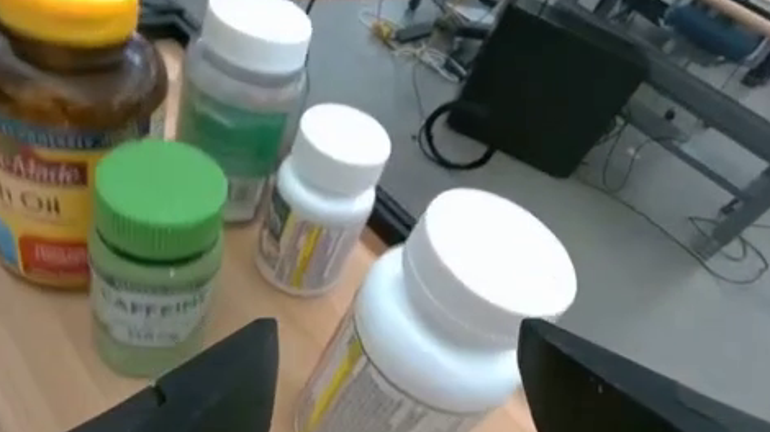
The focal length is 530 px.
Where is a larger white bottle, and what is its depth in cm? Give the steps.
Pixel: (433, 342)
Edge pixels: (353, 300), (508, 398)
Span in pixels = √((508 − 353)² + (398 − 300)²) = 183 px
Actual span ≈ 6.0 cm
Depth = focal length × actual span ÷ span in pixels = 530 × 6.0 ÷ 183 = 17.4 cm
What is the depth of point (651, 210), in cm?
245.2
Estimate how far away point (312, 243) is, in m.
0.26
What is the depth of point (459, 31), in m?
2.79
